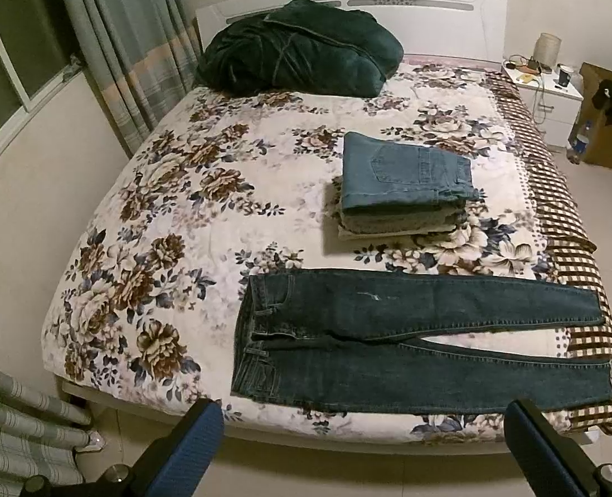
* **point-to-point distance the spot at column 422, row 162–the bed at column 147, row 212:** 91.6 centimetres
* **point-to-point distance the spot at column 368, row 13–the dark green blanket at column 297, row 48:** 55.4 centimetres
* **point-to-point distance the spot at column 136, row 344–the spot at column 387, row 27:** 192.3 centimetres
